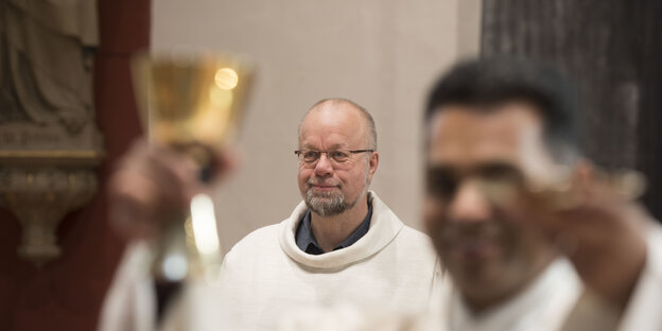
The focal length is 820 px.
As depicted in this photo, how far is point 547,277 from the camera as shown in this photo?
131 cm

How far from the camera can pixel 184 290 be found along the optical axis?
1222 mm

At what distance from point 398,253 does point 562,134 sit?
2587 mm

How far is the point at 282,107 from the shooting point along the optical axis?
219 inches

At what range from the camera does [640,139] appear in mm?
4617

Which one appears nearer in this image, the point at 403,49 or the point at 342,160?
the point at 342,160

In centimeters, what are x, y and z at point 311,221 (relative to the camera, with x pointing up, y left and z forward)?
(-26, 9, 384)

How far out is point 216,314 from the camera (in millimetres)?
1246

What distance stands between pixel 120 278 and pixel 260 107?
170 inches

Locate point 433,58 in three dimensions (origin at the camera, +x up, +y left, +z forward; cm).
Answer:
(71, -68, 542)

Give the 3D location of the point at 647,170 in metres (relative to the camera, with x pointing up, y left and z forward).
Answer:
(-0.03, -1.79, 4.61)

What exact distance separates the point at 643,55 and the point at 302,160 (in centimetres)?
218

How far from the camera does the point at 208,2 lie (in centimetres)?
557

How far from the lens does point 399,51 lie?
5.45 m

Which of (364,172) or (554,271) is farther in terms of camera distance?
(364,172)

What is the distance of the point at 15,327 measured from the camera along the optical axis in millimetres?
5227

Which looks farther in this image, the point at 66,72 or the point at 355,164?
the point at 66,72

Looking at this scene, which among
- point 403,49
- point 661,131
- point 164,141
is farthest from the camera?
point 403,49

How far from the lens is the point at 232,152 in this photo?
1246 mm

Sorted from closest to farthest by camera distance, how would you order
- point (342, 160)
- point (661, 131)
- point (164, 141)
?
point (164, 141) → point (342, 160) → point (661, 131)

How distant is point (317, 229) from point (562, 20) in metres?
2.19

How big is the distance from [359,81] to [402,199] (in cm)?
85

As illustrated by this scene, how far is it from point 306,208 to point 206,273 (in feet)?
8.91
